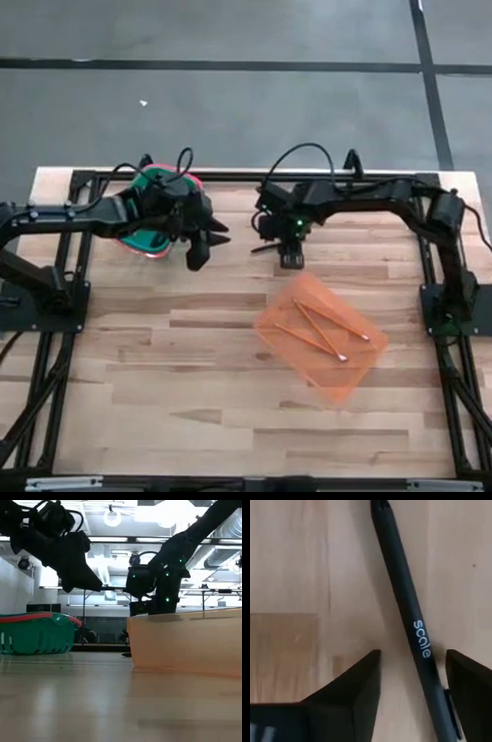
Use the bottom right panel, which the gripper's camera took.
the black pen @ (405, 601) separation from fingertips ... 31 mm.
